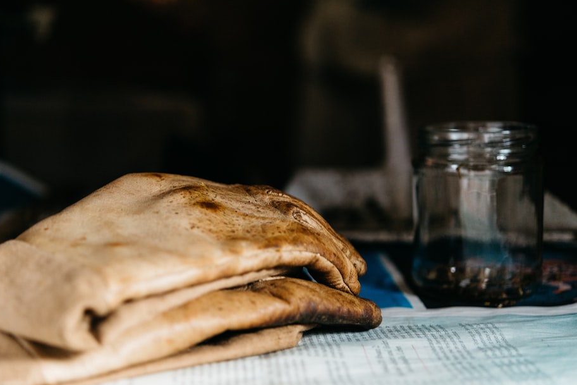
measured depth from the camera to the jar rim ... 0.586 m
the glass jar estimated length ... 0.102 m
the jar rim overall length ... 0.066 m
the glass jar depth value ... 0.579 m
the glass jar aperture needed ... 0.071 m
